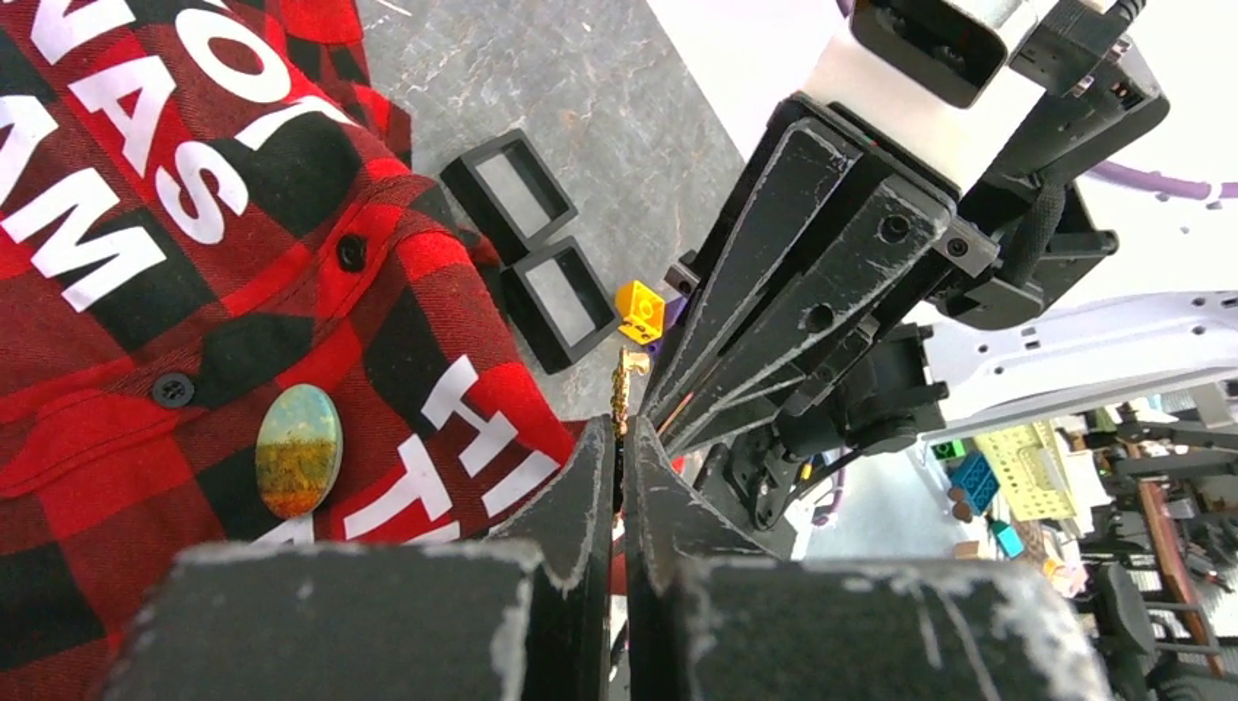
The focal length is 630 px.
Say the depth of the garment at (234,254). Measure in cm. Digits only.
22
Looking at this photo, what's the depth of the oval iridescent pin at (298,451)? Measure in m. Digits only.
0.21
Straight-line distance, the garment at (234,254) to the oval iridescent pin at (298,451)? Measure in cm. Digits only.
8
